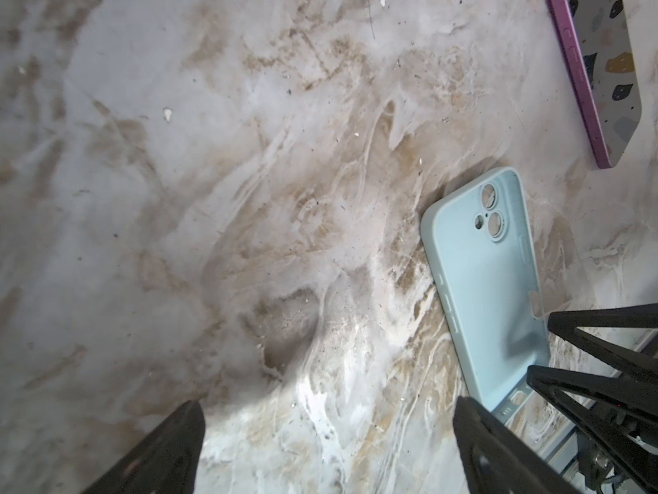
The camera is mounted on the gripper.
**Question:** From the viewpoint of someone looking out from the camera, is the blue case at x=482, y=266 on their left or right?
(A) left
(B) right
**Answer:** (B)

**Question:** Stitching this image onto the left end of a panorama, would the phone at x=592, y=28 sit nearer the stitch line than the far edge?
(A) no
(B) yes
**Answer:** (B)

